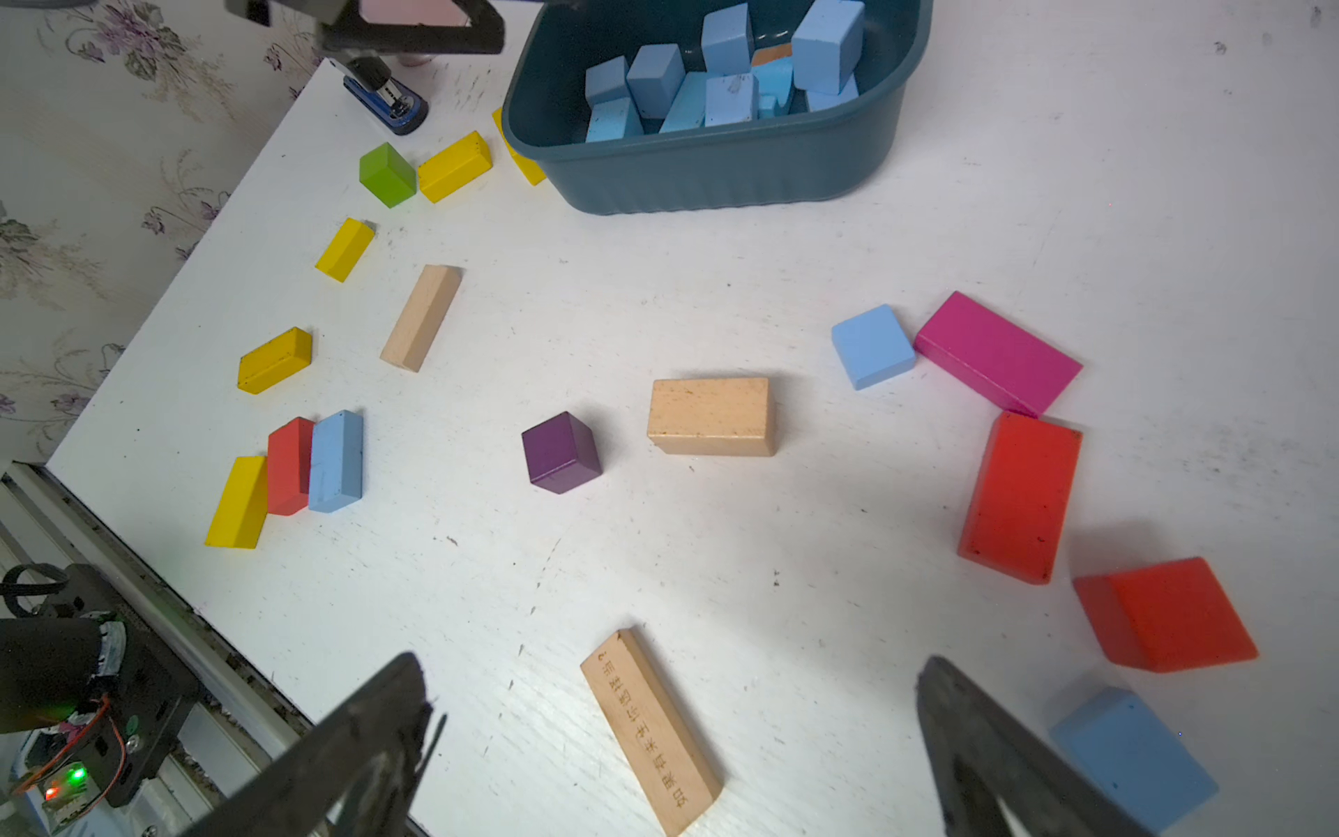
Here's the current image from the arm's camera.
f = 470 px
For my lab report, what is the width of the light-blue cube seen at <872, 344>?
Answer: 3 cm
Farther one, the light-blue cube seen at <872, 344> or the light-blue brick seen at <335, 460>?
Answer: The light-blue brick
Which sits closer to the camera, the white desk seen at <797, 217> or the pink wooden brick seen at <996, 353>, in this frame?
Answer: The pink wooden brick
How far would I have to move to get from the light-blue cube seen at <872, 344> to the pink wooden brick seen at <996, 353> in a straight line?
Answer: 5 cm
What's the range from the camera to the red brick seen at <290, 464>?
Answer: 33 cm
